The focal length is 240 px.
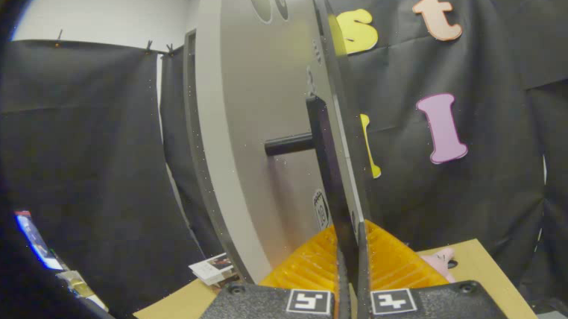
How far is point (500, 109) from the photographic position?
644 mm

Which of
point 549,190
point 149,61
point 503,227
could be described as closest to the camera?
point 549,190

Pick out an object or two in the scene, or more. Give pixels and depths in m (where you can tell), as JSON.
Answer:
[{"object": "leaflet", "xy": [213, 269], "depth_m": 0.841}, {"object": "wooden table", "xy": [177, 311]}, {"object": "dark vertical strip", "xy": [331, 171]}]

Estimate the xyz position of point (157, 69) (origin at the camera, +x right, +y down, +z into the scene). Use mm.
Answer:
(-824, -583, 1276)

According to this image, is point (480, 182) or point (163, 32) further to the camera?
point (163, 32)

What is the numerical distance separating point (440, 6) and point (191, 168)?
4.911 ft

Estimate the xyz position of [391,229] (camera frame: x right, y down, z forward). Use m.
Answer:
(0.432, 0.354, 0.922)

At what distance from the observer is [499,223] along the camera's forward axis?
70.2 cm

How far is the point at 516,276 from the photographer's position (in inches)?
25.45

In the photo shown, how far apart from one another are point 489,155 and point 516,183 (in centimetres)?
20.3

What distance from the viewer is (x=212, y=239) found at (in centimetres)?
126.1

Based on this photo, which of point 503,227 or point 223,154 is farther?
point 503,227

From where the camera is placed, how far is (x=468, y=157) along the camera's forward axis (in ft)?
2.433

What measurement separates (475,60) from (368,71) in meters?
0.452

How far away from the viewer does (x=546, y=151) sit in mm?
523

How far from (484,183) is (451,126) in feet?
1.016

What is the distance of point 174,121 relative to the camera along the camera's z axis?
1.275 m

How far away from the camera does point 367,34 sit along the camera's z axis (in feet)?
2.746
